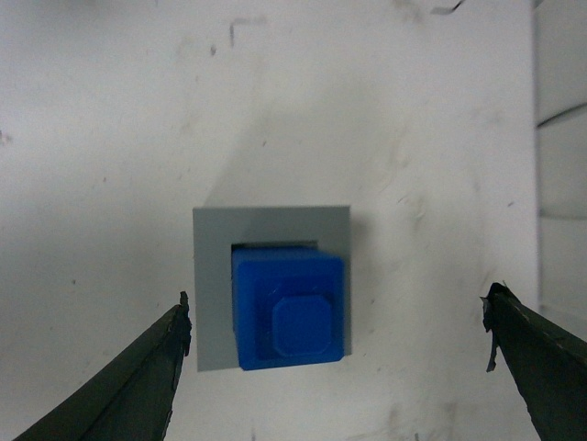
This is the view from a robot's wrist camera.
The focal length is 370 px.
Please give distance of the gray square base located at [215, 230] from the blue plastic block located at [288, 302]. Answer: 0.080 metres
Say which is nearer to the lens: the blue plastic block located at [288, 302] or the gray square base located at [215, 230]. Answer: the blue plastic block
